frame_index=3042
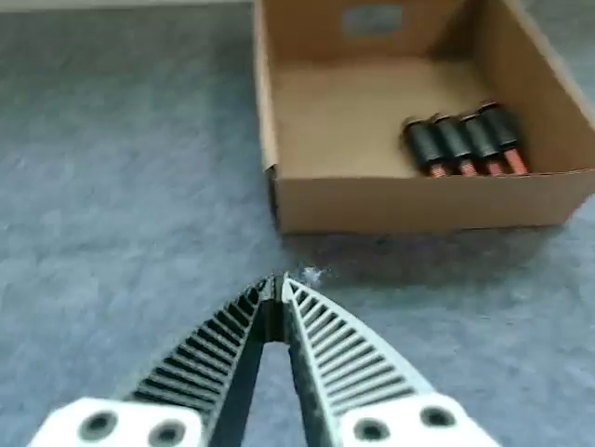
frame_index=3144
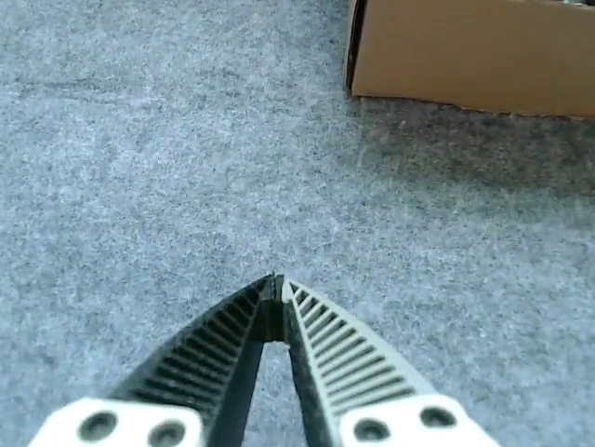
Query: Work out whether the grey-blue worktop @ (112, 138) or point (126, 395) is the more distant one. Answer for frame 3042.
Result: The grey-blue worktop @ (112, 138)
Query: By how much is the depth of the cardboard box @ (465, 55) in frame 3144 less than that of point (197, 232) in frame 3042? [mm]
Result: 112 millimeters
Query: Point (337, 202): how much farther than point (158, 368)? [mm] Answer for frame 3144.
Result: 83 millimeters
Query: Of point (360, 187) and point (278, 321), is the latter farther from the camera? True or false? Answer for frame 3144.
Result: False
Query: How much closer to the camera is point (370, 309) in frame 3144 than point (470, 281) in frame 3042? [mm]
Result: 86 millimeters
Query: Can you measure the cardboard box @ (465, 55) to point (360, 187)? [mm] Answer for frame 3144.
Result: 61 millimeters
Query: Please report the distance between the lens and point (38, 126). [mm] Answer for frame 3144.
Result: 185 millimeters
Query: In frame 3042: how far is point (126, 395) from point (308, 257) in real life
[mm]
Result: 179 millimeters
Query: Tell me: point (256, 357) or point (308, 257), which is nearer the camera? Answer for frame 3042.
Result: Point (256, 357)
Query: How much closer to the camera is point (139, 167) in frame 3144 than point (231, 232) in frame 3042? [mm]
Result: 89 millimeters
